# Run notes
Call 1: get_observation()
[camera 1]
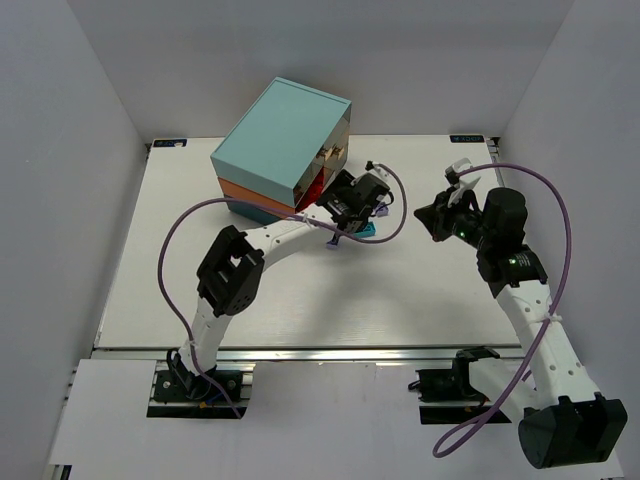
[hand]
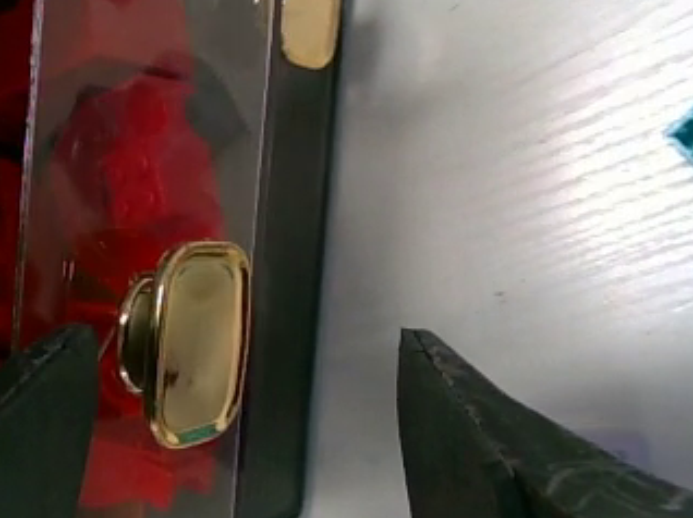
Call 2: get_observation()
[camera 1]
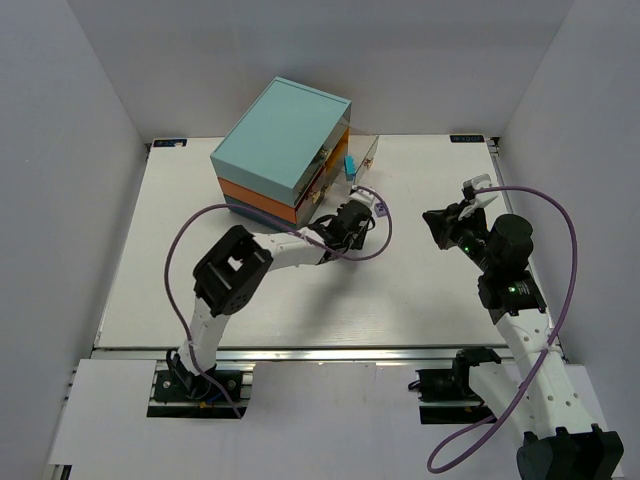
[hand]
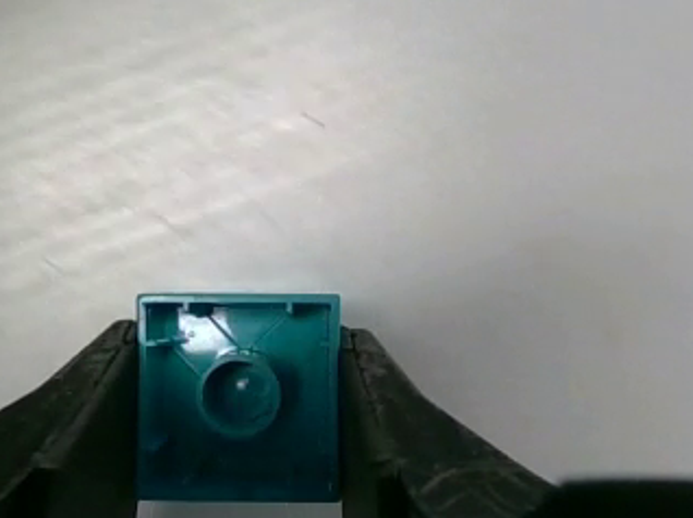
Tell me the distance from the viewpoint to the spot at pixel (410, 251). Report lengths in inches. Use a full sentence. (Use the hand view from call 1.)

The spot at pixel (410, 251) lies at roughly 10.7 inches from the camera.

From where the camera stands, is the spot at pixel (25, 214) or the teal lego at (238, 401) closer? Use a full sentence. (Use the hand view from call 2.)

Comparing how far the spot at pixel (25, 214) and the teal lego at (238, 401) are from the camera, the nearer is the teal lego at (238, 401).

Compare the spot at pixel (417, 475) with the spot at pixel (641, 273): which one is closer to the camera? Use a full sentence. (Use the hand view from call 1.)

Out of the spot at pixel (417, 475) and the spot at pixel (641, 273), closest to the camera is the spot at pixel (417, 475).

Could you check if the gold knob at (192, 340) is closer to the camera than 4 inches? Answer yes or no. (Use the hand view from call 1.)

No

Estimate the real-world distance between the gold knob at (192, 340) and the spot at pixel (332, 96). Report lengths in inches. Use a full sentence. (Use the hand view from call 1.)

Measured point to point, the gold knob at (192, 340) and the spot at pixel (332, 96) are 5.4 inches apart.

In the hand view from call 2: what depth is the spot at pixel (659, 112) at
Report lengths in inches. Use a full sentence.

The distance between the lens and the spot at pixel (659, 112) is 7.0 inches.

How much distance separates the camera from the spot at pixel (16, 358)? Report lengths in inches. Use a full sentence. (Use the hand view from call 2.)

From the look of it, the spot at pixel (16, 358) is 6.5 inches from the camera.

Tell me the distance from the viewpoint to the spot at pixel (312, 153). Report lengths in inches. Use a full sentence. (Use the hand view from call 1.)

The spot at pixel (312, 153) lies at roughly 10.6 inches from the camera.

